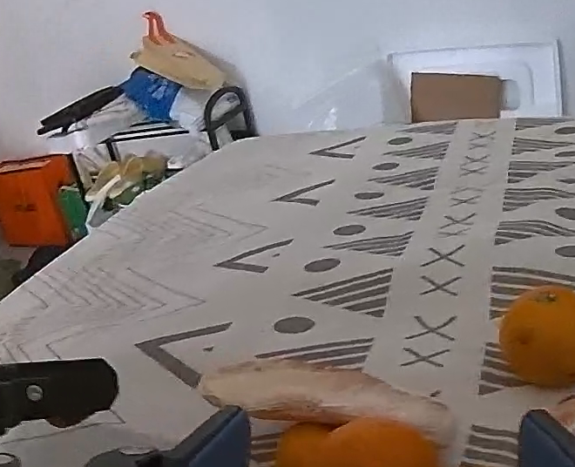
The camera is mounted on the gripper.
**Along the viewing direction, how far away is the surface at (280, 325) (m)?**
Roughly 0.296 meters.

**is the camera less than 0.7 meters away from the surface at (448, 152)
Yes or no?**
Yes.

